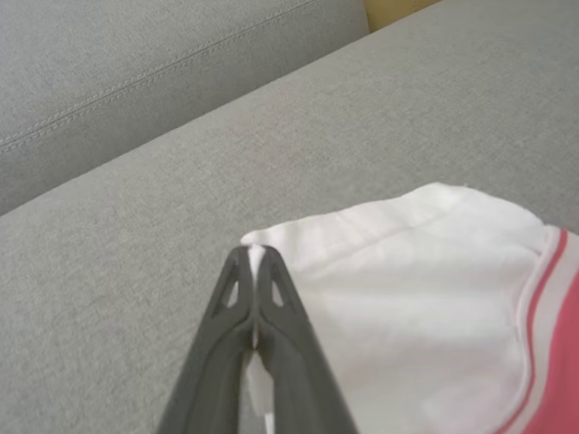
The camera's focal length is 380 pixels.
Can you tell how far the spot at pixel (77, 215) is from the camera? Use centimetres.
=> around 21.4 centimeters
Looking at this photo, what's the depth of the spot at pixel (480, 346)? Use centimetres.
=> around 14.7 centimeters
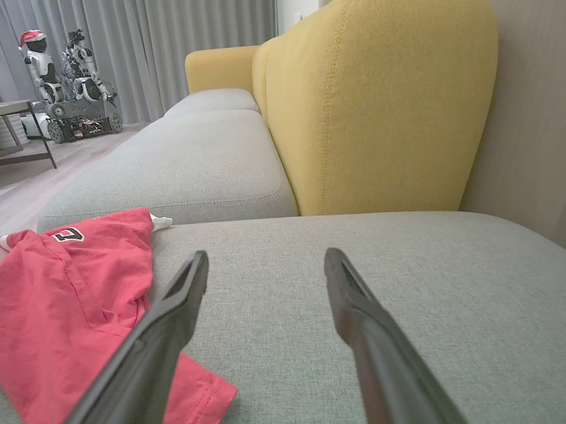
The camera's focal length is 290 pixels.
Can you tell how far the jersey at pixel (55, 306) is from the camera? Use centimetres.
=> around 19.6 centimeters
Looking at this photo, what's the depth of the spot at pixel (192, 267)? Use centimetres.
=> around 9.4 centimeters
